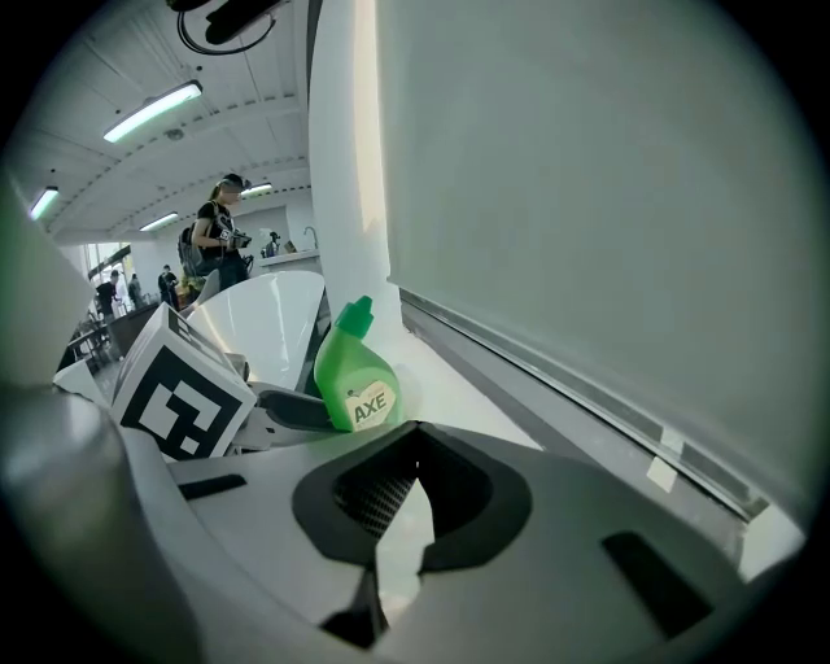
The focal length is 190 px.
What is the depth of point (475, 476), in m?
0.061
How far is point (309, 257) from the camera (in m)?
1.241
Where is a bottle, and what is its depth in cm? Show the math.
Pixel: (358, 385)
Endpoints: (315, 380), (382, 359)
Size in pixels = sqrt((382 - 315)**2 + (380 - 359)**2) = 70 px
Real size ~ 6.7 cm
Distance = focal length * real size / size in pixels = 190 * 6.7 / 70 = 18.2 cm
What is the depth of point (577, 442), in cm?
19.3
